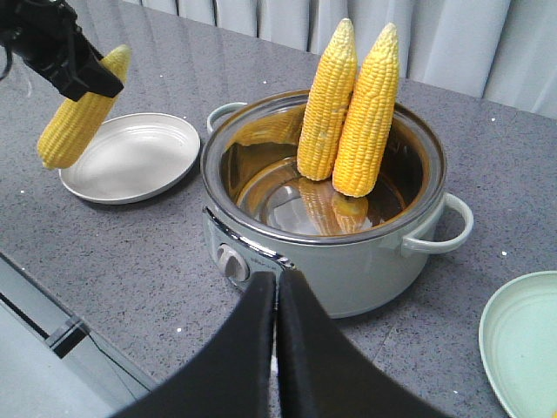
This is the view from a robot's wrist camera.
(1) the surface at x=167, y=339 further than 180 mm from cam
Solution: Yes.
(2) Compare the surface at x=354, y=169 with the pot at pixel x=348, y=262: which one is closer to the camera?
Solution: The pot at pixel x=348, y=262 is closer to the camera.
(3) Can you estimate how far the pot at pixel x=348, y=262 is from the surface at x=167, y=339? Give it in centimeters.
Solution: 20.8 cm or so.
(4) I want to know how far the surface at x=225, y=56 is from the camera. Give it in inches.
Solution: It's 34.3 in away.
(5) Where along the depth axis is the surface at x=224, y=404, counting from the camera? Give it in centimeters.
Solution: That's 6.0 cm.
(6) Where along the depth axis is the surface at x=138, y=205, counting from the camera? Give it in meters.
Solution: Maybe 0.577 m.
